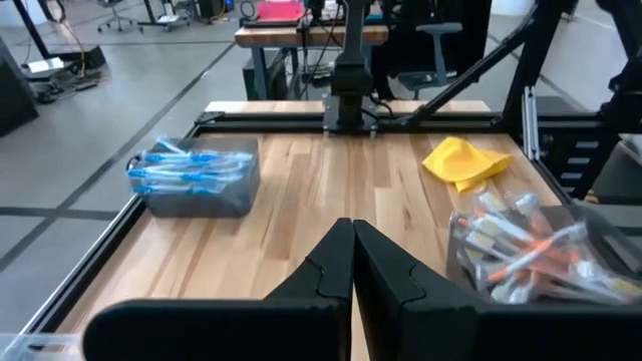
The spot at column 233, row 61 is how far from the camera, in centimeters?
Approx. 420.2 centimeters.
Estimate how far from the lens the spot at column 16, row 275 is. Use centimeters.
Approx. 156.0 centimeters.
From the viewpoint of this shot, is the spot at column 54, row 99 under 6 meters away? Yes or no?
Yes.
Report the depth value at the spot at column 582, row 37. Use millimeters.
Approx. 3391 millimeters.
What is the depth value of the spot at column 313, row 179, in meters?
Approx. 0.639 meters.
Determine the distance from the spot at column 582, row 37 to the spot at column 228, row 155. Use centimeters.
Approx. 431.1 centimeters.
